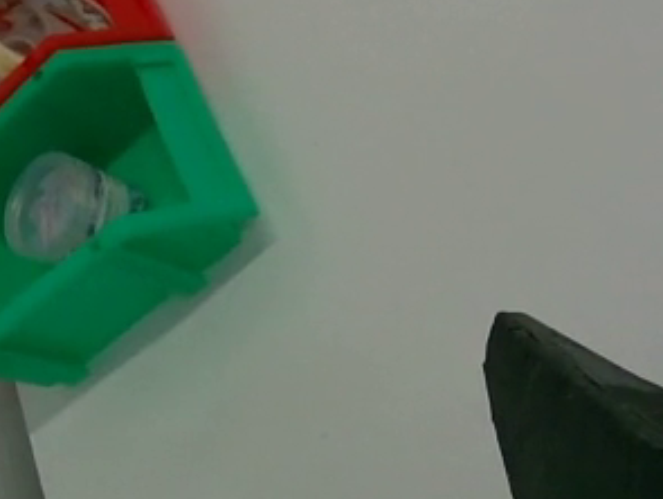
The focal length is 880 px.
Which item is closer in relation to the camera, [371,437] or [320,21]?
[371,437]

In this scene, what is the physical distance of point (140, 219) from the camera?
380mm

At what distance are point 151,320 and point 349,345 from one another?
11.9 centimetres

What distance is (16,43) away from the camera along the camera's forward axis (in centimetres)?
49.7

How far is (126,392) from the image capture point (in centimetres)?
45.4

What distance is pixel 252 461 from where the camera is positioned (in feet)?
1.326

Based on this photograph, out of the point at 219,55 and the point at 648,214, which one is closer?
the point at 648,214

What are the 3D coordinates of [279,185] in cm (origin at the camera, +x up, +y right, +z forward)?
(3.2, -2.6, 43.2)

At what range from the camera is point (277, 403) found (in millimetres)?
404

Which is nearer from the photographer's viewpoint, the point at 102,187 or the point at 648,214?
the point at 648,214

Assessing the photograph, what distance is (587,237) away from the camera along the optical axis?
349 mm

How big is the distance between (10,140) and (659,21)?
1.037 ft

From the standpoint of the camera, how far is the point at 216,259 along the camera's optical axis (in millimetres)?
437

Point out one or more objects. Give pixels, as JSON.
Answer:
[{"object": "whitish tape ring", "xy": [28, 23]}]

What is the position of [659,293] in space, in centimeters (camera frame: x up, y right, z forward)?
(-1.6, 11.9, 33.1)

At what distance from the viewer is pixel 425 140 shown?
0.396 m

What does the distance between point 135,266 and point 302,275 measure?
3.04 inches

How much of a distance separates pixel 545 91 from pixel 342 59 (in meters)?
0.104
